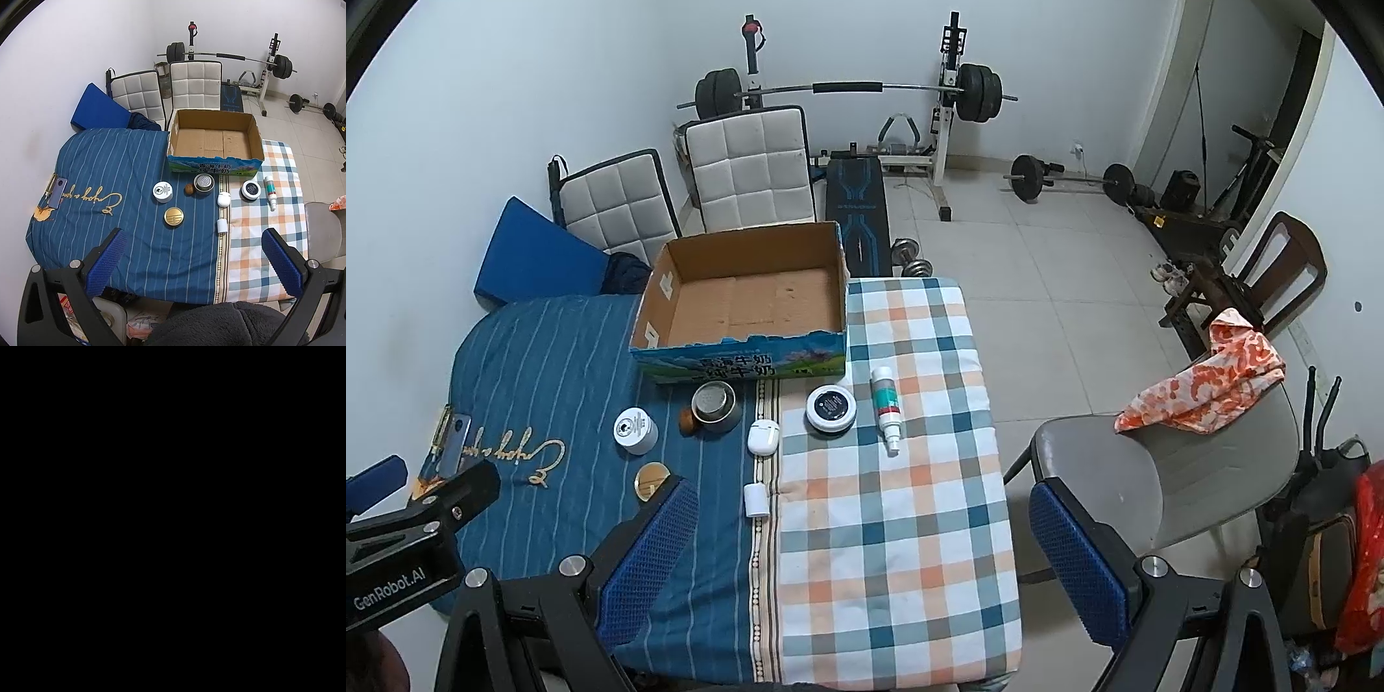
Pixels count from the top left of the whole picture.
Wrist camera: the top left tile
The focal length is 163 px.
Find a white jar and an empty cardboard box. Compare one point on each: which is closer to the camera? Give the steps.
White jar: at (162, 192), depth: about 55.1 cm
Empty cardboard box: at (214, 141), depth: about 68.9 cm
Depths: 55.1 < 68.9
Closer to the camera: white jar
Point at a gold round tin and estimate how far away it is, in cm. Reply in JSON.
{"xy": [174, 217], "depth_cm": 51.9}
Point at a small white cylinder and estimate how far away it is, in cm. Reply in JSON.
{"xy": [222, 226], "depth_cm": 50.2}
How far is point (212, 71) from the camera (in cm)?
101.4
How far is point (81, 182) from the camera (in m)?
0.592
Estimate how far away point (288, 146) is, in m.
0.685
